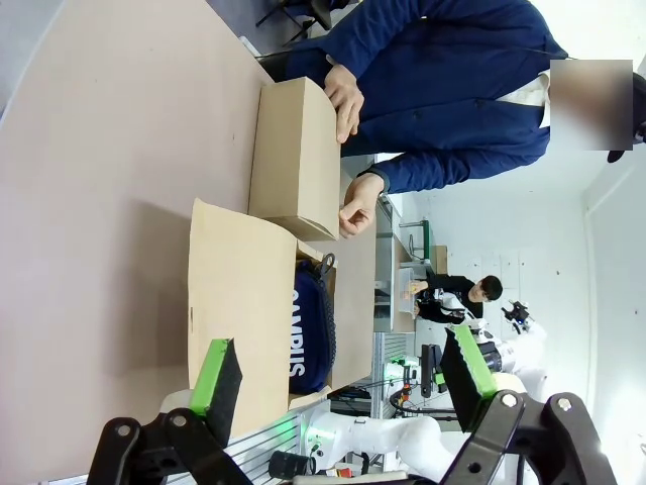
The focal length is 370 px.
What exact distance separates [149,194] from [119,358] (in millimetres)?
178

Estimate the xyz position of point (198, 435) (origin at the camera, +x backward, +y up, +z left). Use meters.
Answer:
(-0.086, -0.051, 0.034)

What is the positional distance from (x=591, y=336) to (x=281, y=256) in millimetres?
3874

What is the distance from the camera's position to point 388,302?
7.151 feet

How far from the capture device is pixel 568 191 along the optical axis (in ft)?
11.16

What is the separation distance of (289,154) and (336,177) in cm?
14.3

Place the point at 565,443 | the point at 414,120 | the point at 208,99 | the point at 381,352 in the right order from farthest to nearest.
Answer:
the point at 381,352, the point at 414,120, the point at 208,99, the point at 565,443

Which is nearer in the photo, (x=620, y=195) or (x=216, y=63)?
(x=216, y=63)

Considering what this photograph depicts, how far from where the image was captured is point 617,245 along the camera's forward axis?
9.030ft

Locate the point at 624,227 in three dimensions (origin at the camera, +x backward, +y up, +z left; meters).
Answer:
(-2.632, 0.190, -2.861)

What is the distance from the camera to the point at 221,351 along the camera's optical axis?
12.5cm

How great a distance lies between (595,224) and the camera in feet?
10.44

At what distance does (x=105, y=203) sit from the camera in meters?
0.31

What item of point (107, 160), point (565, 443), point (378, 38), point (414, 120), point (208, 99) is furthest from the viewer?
point (414, 120)

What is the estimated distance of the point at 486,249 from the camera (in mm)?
3653

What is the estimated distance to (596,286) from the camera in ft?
10.10

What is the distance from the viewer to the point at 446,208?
12.877 feet

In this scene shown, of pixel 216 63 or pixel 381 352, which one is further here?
pixel 381 352

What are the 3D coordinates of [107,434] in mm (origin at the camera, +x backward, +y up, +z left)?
(-83, -54, 62)

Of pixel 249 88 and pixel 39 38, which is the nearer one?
pixel 39 38

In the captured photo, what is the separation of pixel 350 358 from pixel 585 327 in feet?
11.02

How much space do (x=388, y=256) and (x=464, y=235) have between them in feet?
6.37

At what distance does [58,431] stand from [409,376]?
217.3 centimetres
